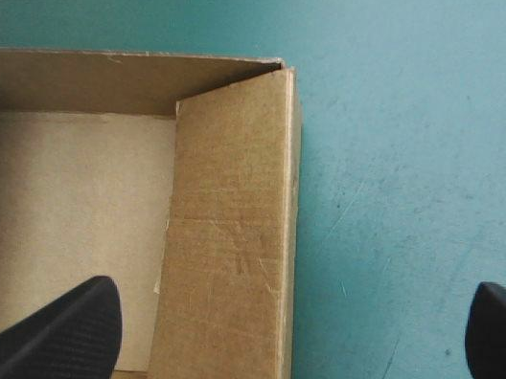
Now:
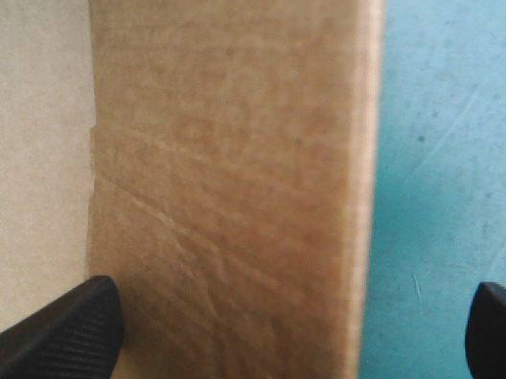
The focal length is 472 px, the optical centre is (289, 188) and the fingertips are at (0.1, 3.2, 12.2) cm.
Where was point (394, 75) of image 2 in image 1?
[322, 175]
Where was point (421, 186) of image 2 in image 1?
[340, 231]
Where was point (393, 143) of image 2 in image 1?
[324, 208]
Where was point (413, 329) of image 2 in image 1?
[344, 316]
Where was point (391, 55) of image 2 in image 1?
[319, 165]
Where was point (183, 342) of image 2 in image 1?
[221, 269]
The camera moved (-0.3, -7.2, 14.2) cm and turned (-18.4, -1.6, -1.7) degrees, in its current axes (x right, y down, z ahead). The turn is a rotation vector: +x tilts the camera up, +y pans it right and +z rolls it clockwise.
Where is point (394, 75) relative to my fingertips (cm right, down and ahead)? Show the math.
Match in image 1: (322, 175)
Lens distortion: small
With the camera's turn undone = (322, 175) rotated by (18.4, 1.6, 1.7) degrees = (341, 17)
Parallax in y = 17 − 75 = -58 px
Pixels from centre = 17 − 188 = -171 px
Depth = (focal length × move down − pixels from centre × move ahead) ÷ parallax = (472 × (-7.2) − (-171) × 14.2) ÷ (-58) = (-3398.4 − (-2428.2)) ÷ (-58) = -970.2 ÷ (-58) = 16.7 cm
Right of the camera = (x − centre x) × depth ÷ focal length = (394 − 289) × 16.7 ÷ 472 = 3.7 cm
Down from the camera = (y − centre y) × depth ÷ focal length = (75 − 188) × 16.7 ÷ 472 = -4.0 cm
From the fingertips = (right, down, depth) − fingertips = (3.7, -4.0, 16.7) − (0.1, 3.2, 12.2) = (3.6, -7.2, 4.5) cm
If I closed now, would that point be between the fingertips? no
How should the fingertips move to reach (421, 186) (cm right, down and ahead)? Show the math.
Match in image 1: (340, 231)
Lens distortion: small
With the camera's turn undone = (340, 231) rotated by (18.4, 1.6, 1.7) degrees = (356, 79)
Parallax in y = 79 − 186 = -107 px
Pixels from centre = 79 − 188 = -109 px
Depth = (focal length × move down − pixels from centre × move ahead) ÷ parallax = (472 × (-7.2) − (-109) × 14.2) ÷ (-107) = (-3398.4 − (-1547.8)) ÷ (-107) = -1850.6 ÷ (-107) = 17.3 cm
Right of the camera = (x − centre x) × depth ÷ focal length = (421 − 289) × 17.3 ÷ 472 = 4.8 cm
Down from the camera = (y − centre y) × depth ÷ focal length = (186 − 188) × 17.3 ÷ 472 = -0.1 cm
From the fingertips = (right, down, depth) − fingertips = (4.8, -0.1, 17.3) − (0.1, 3.2, 12.2) = (4.7, -3.3, 5.1) cm
If I closed now, would that point be between the fingertips? no
